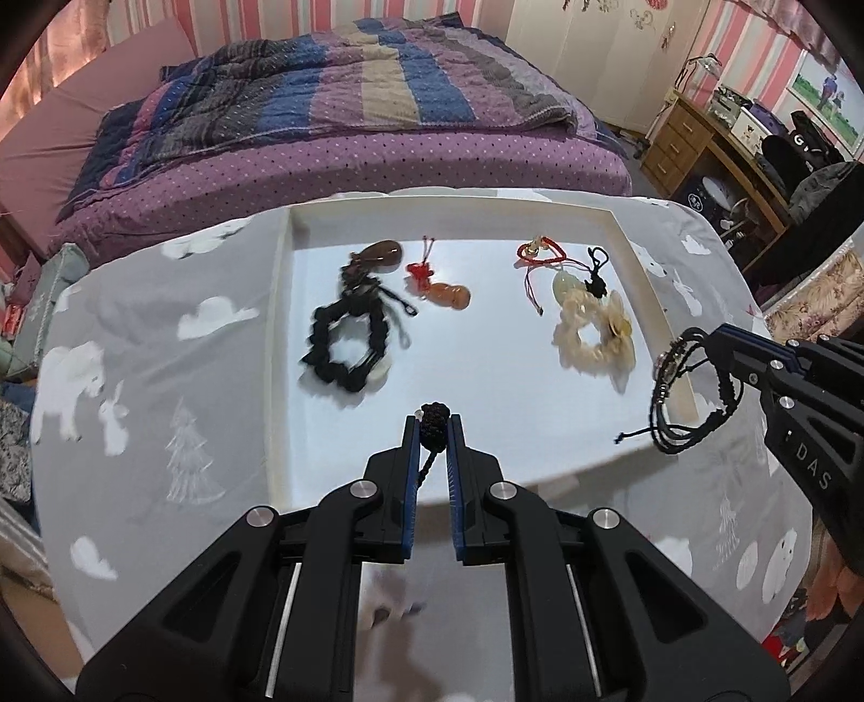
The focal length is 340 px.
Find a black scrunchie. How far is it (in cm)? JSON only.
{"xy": [352, 303], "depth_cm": 23.4}
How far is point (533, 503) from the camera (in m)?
0.068
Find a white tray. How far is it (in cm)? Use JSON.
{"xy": [550, 423], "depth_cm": 23.3}
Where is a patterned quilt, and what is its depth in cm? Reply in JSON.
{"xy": [436, 74], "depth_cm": 95.0}
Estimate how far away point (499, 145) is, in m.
0.843
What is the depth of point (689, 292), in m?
0.316
